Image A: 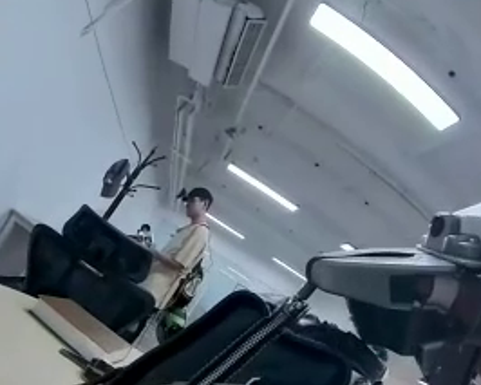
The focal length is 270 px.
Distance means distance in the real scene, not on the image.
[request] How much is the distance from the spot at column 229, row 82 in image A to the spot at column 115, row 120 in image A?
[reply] 1.23 m
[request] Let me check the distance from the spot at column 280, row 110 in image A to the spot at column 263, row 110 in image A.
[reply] 0.28 m
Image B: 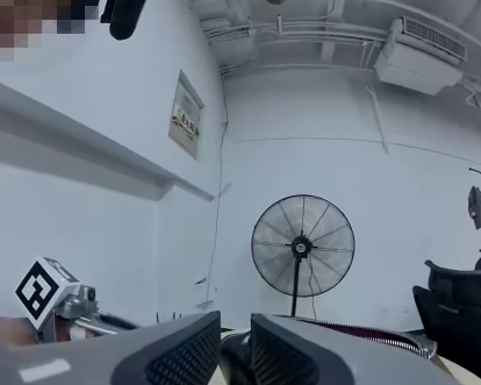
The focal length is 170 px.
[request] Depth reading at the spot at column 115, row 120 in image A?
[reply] 2.72 m
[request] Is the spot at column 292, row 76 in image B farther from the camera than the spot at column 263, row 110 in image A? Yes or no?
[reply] no
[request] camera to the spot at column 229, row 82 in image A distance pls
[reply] 2.79 m
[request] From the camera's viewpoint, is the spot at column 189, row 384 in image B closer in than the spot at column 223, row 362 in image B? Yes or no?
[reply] yes
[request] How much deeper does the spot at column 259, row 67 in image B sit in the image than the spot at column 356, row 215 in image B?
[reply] 0.46 m
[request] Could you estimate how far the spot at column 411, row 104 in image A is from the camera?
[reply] 1.87 m
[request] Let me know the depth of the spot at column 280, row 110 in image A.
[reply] 3.66 m
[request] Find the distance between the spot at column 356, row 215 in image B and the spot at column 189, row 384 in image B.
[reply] 1.84 m
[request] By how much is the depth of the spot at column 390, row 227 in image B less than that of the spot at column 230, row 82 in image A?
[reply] 1.39 m
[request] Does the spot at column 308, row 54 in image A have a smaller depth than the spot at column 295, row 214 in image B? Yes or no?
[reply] no
